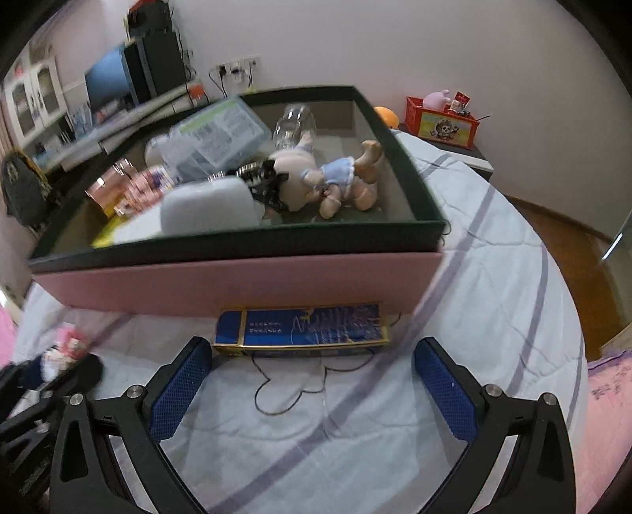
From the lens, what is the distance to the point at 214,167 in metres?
0.165

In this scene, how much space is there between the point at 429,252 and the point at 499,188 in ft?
5.493

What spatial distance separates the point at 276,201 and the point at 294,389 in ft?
0.315

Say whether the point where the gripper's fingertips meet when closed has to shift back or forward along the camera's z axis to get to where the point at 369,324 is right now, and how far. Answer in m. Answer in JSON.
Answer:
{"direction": "back", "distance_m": 0.030}

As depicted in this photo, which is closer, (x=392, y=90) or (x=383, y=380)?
(x=383, y=380)

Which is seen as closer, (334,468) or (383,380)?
(334,468)

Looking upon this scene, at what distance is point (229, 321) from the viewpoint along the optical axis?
10.5cm

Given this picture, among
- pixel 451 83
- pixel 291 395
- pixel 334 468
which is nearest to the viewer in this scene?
pixel 334 468

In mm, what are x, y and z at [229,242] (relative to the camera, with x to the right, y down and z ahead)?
(-27, -10, 77)

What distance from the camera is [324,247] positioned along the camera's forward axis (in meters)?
0.079

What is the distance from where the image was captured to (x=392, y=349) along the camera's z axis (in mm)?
103

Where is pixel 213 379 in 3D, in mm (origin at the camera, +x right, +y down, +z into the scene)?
(-46, 51, 101)

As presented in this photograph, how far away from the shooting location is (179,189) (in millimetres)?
95

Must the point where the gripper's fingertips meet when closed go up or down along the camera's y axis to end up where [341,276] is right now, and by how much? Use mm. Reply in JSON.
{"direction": "up", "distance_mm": 35}

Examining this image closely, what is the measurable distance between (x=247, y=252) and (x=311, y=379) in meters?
0.061

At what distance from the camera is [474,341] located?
9.9 centimetres

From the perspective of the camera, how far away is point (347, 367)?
0.101 meters

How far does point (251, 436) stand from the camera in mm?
85

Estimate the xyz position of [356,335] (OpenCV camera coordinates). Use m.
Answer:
(0.018, 0.027, 0.097)

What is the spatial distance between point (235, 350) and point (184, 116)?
27.9cm

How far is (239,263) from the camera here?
0.274 feet

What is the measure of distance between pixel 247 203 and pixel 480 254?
0.141 m

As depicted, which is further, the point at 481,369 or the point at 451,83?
the point at 451,83

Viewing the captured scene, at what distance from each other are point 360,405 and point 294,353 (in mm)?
37

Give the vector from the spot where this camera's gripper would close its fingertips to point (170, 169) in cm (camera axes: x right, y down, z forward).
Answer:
(-10.8, -11.4, 2.2)

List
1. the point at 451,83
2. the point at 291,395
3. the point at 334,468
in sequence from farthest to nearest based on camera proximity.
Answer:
the point at 451,83 → the point at 291,395 → the point at 334,468

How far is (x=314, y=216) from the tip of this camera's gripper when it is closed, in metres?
0.074
